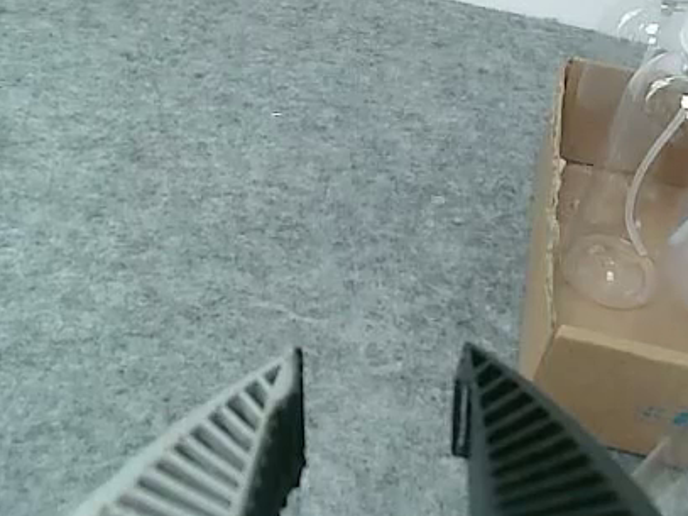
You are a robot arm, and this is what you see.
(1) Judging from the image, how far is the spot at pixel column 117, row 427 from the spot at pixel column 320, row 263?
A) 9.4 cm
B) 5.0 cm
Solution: A)
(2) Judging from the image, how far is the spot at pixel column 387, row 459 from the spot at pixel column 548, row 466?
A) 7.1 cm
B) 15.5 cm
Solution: B)
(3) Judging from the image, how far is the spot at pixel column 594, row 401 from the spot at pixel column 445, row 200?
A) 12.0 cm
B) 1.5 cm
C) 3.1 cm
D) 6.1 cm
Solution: A)
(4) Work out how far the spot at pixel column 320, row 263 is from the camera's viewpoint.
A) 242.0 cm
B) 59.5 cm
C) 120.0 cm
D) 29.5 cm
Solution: D)
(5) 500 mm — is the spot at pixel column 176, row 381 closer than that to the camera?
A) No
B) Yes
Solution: B)
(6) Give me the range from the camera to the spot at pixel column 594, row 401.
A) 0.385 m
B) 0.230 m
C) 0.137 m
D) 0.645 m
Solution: B)
